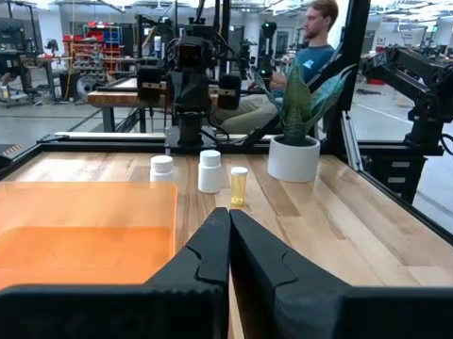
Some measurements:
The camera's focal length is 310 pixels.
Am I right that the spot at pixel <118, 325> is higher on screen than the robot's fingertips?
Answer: No.
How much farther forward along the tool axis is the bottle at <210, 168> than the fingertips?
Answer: About 0.42 meters along the axis.
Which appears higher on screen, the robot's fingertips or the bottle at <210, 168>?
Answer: The bottle at <210, 168> is higher in the camera image.
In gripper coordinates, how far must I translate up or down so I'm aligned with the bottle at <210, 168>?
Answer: It's 0.12 meters down in the gripper's frame.
